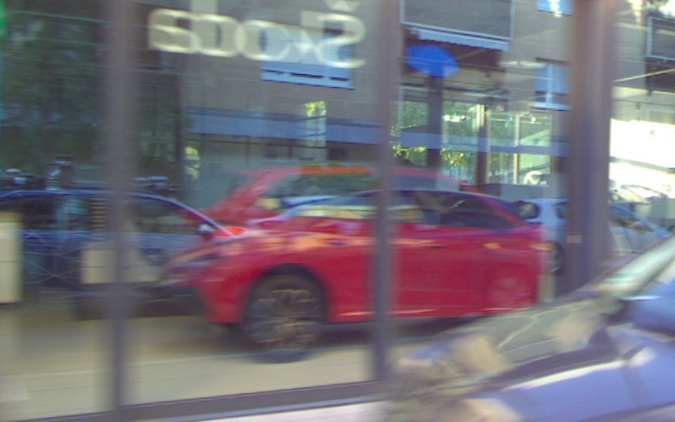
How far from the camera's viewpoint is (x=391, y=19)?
538 centimetres

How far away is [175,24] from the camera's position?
21205 mm

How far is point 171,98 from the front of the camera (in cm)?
1891

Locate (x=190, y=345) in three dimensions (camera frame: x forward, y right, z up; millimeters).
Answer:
(7247, -1204, -1094)

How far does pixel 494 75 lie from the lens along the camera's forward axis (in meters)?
23.0

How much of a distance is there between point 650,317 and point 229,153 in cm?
1827

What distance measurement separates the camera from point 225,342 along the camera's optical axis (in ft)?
24.2

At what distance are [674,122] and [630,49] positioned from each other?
2.67 metres

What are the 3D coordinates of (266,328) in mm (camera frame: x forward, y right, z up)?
(7613, -618, -1027)

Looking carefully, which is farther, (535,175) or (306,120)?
(535,175)

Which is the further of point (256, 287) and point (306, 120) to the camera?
point (306, 120)

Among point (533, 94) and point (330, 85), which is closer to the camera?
point (330, 85)

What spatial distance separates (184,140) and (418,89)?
6029 millimetres

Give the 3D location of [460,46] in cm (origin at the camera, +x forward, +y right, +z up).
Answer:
(2376, 363, 474)

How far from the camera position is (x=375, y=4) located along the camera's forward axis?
5.30 metres

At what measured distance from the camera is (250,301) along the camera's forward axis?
730 centimetres

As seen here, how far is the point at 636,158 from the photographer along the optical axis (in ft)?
78.8

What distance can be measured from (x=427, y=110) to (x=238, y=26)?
5188 mm

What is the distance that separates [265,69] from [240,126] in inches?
74.5

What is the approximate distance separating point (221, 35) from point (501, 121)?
7776mm

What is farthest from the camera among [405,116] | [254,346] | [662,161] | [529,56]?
[662,161]

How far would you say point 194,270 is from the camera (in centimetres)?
734

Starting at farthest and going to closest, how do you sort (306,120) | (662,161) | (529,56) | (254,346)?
1. (662,161)
2. (529,56)
3. (306,120)
4. (254,346)
